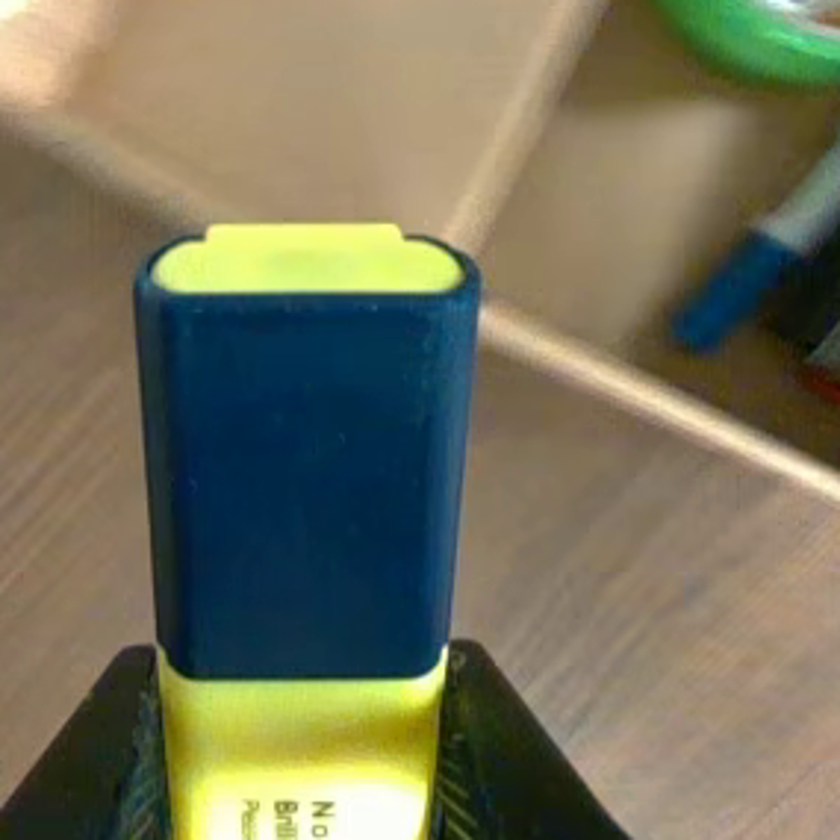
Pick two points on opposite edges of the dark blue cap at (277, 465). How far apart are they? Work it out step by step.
Real size ≈ 2.3 cm
Edges: (148, 468), (461, 462)
Size in the image = √((461 - 148)² + (468 - 462)²) = 313 px
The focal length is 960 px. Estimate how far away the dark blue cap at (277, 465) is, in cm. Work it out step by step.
Depth = focal length × real size / size in the image = 960 × 2.3 / 313 = 7.1 cm
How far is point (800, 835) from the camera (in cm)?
30.3
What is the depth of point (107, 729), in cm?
7.4
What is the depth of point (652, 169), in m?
0.29
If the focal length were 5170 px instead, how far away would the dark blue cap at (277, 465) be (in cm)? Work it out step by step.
Depth = focal length × real size / size in the image = 5170 × 2.3 / 313 = 38.0 cm
